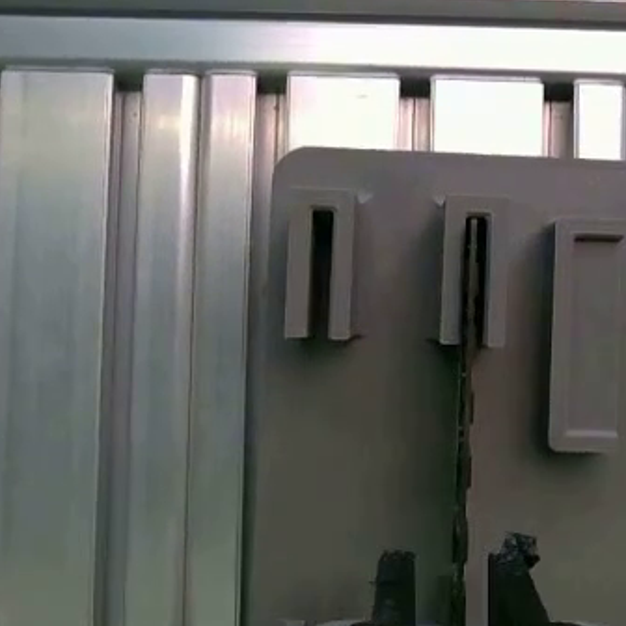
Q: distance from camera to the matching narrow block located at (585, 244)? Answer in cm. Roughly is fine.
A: It's about 19 cm away.
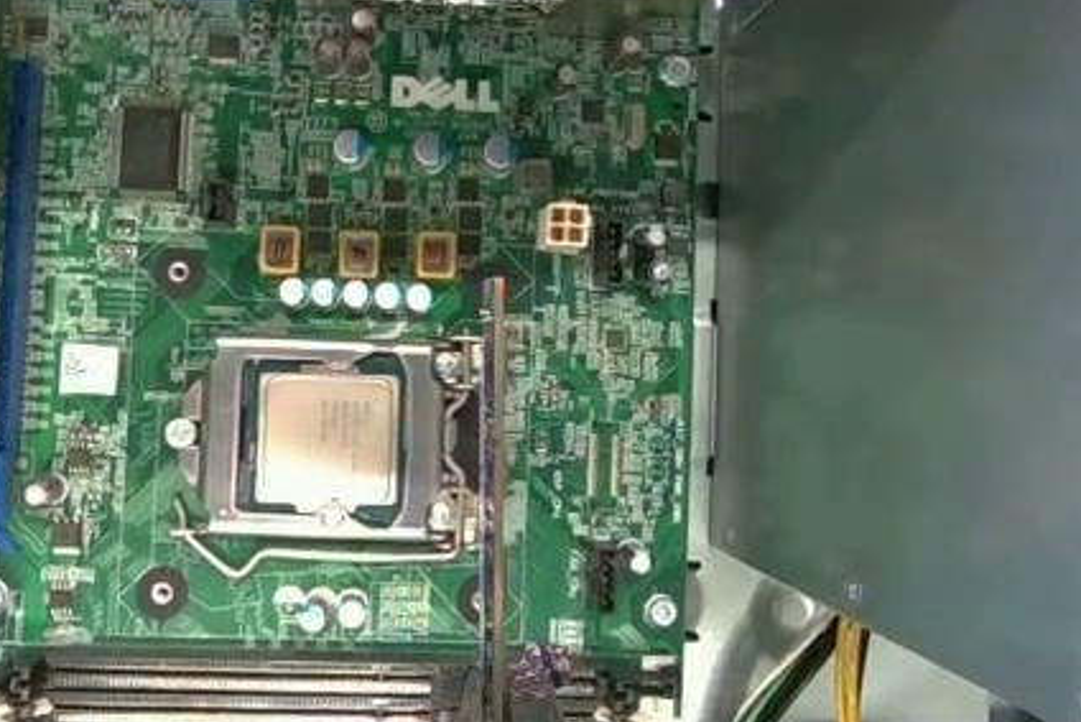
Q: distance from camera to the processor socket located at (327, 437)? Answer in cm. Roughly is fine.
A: It's about 24 cm away.
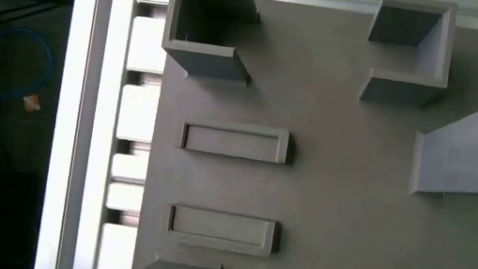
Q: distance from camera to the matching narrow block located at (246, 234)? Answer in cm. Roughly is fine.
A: It's about 19 cm away.
